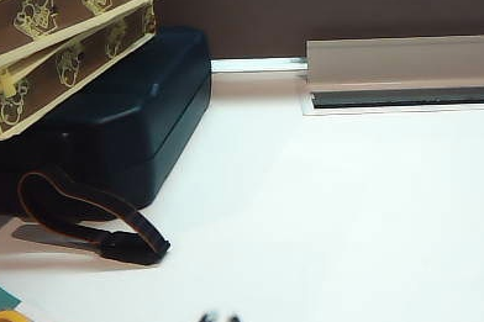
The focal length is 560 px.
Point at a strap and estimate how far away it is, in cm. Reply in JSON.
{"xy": [50, 196], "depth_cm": 42.5}
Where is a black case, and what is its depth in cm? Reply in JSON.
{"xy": [121, 132], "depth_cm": 42.7}
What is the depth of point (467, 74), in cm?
72.9
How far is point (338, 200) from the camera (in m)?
0.471
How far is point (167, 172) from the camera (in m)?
0.502
